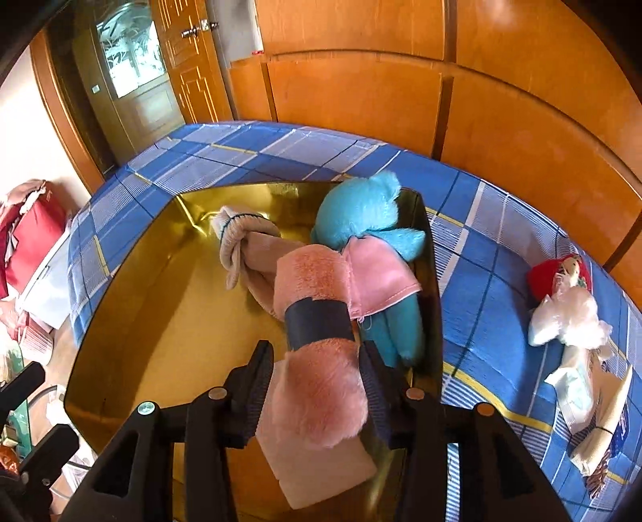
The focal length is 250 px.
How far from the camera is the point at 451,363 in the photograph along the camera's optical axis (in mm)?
156

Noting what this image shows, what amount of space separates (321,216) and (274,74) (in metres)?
0.449

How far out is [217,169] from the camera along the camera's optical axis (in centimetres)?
37.3

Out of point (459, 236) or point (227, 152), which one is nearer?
point (459, 236)

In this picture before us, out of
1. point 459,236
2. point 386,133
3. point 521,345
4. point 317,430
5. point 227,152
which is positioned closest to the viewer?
point 317,430

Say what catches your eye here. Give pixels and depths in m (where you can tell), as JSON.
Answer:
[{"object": "fluffy pink roll", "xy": [316, 397], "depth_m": 0.110}, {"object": "shiny gold tray", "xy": [168, 321], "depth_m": 0.208}, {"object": "white plastic bag", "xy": [565, 317]}, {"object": "blue plush toy", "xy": [361, 208], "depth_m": 0.175}, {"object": "folded white cloth", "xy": [321, 469], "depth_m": 0.114}]

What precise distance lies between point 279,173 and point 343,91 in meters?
0.215

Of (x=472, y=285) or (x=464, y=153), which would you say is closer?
(x=472, y=285)

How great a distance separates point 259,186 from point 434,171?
0.237 m

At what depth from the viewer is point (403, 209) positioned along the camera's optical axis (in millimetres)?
195

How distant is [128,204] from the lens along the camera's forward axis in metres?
0.368

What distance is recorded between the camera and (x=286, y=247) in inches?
7.35

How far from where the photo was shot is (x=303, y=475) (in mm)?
114

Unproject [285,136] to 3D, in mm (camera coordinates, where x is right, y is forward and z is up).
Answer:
(-57, 408, 272)

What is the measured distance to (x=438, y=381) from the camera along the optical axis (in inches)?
4.23

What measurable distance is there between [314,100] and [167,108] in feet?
10.979

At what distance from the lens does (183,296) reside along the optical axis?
0.223 m

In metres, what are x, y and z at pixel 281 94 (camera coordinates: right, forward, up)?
(-0.075, 0.431, 0.410)
